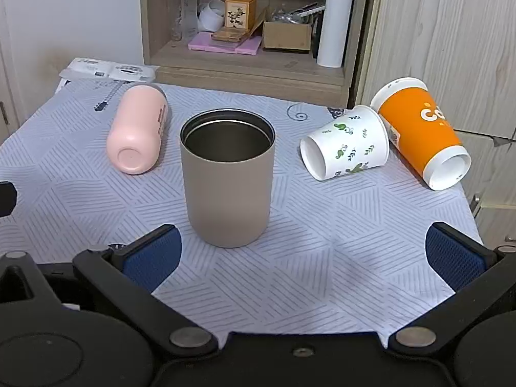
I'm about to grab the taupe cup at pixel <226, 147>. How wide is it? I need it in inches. 2.8in
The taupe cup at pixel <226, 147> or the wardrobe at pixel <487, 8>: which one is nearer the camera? the taupe cup
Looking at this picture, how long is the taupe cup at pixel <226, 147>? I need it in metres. 0.119m
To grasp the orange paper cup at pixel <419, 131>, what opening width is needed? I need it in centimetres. 6.7cm
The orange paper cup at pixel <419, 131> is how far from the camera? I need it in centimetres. 42.5cm
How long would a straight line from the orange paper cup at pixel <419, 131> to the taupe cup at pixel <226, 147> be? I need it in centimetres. 22.5cm
